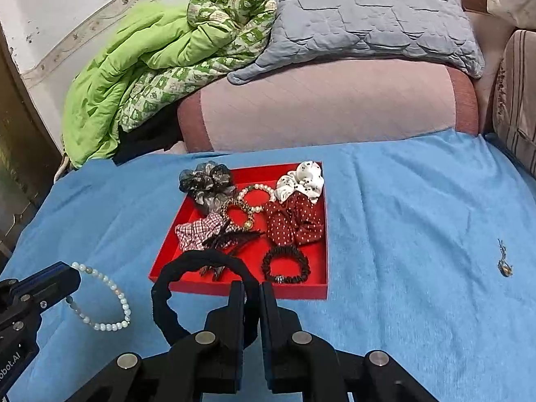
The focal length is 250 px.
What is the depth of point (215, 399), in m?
0.22
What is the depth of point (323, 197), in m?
0.36
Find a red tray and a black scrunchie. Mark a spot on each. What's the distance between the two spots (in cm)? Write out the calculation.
Red tray: pixel (191, 283), depth ≈ 30.6 cm
Black scrunchie: pixel (209, 185), depth ≈ 41.2 cm
Offset across the image ≈ 13.9 cm
Depth offset = 41.2 - 30.6 = 10.6 cm
Total distance = √(offset across the image² + depth offset²) = √(13.9² + 10.6²) = 17.5 cm
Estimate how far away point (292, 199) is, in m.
0.36
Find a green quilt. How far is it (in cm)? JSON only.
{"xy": [164, 52], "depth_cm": 51.3}
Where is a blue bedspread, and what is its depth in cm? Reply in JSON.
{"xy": [418, 213], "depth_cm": 31.5}
